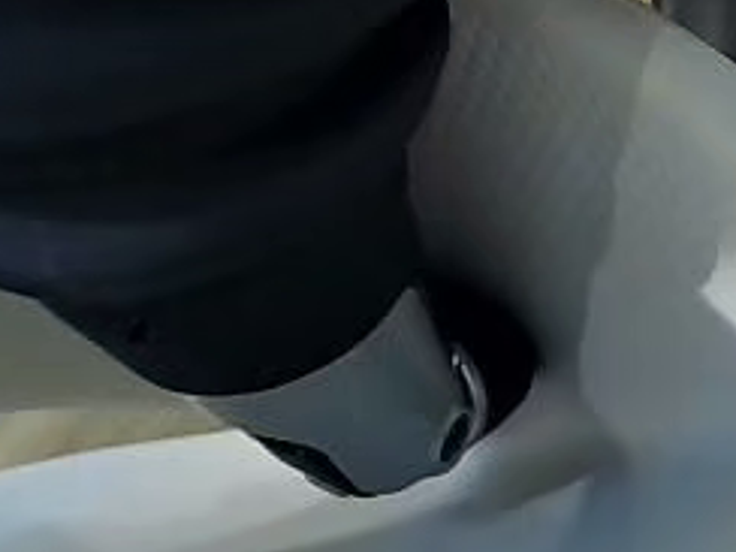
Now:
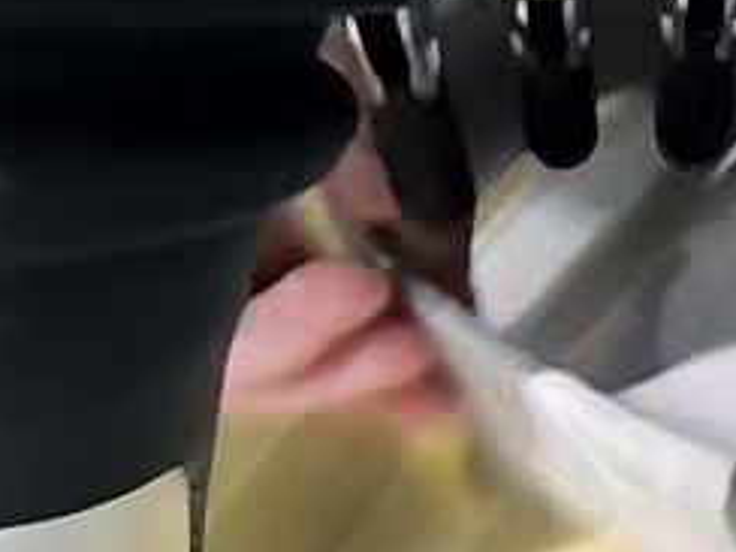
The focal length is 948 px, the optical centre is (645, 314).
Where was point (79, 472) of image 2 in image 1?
on the gripper
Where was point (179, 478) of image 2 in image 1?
on the gripper
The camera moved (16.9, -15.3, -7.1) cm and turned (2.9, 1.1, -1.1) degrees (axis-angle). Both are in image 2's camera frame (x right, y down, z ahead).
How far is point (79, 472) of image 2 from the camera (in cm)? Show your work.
In image 1: it moves with the camera, so can't triangulate
Depth ≈ 6.5 cm
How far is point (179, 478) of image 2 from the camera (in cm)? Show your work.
In image 1: it moves with the camera, so can't triangulate
Depth ≈ 7.3 cm
